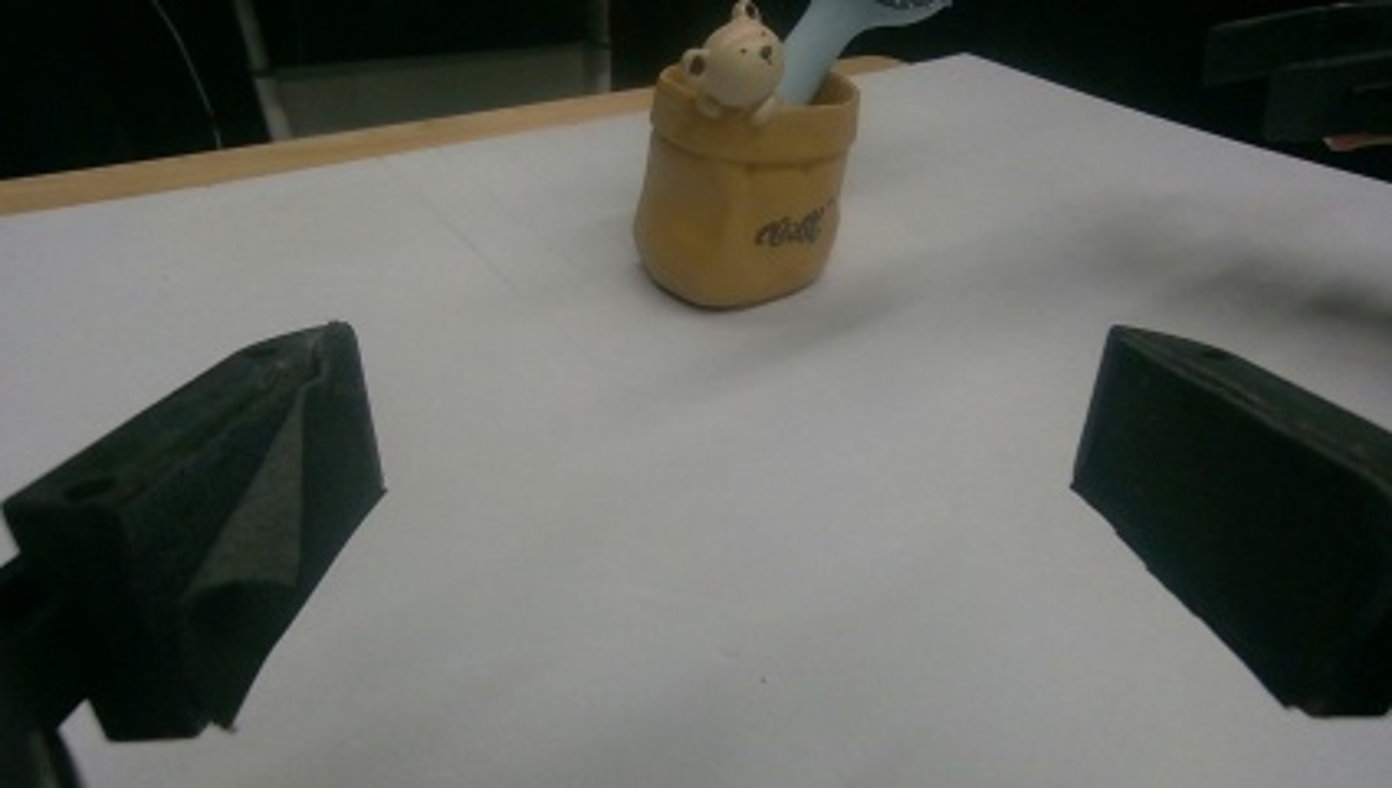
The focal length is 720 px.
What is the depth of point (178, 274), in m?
0.276
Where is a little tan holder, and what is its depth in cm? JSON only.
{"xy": [737, 221], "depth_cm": 25.9}
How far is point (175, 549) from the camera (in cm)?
5.5
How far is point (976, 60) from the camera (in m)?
0.629
